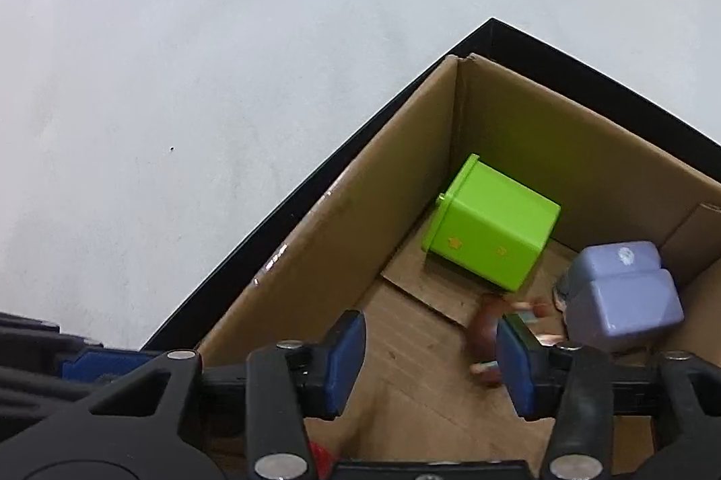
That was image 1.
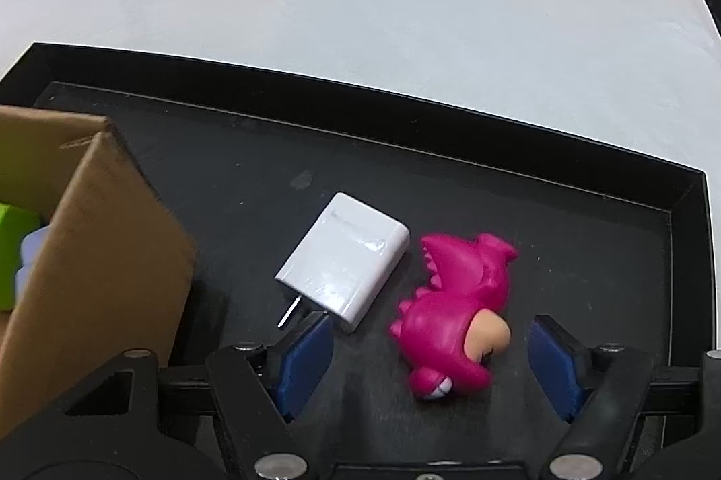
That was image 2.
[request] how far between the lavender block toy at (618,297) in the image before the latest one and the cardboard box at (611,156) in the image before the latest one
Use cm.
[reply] Roughly 6.2 cm.
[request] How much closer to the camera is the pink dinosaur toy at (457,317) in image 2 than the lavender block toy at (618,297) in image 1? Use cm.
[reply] 3.1 cm.
